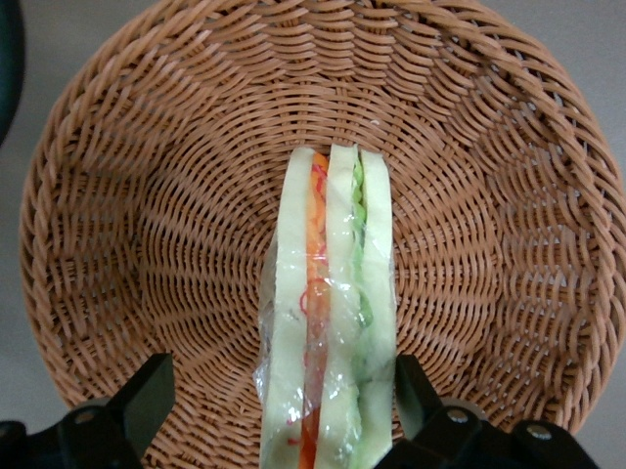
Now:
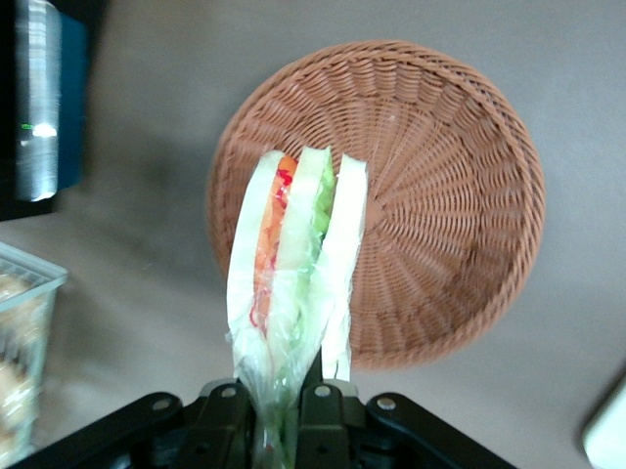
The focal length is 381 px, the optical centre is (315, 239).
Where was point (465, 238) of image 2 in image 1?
[466, 337]
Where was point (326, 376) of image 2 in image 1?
moved
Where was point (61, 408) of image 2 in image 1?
out of view
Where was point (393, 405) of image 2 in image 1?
on the gripper
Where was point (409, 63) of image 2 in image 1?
[422, 20]
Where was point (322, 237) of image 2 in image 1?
moved
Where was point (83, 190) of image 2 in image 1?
out of view
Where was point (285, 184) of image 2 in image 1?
moved
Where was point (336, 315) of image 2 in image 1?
moved
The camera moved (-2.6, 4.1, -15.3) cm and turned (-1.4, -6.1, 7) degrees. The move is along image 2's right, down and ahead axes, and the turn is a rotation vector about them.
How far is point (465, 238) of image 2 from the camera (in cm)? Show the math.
Same point in image 1: (466, 337)
Lens distortion: small
Without the rotation = (466, 337) rotated by (1.4, 6.1, -7) degrees = (525, 309)
Disparity in y = 309 - 238 = 71 px
Pixels from centre = 309 - 239 = 70 px
Depth = (focal length * move down - pixels from centre * move ahead) / disparity = (381 * 4.1 - 70 * (-15.3)) / 71 = (1562.1 - (-1071)) / 71 = 2633.1 / 71 = 37.1 cm
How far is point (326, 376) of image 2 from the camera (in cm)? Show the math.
Same point in image 1: it moved, so can't triangulate
Estimated depth: about 13.0 cm
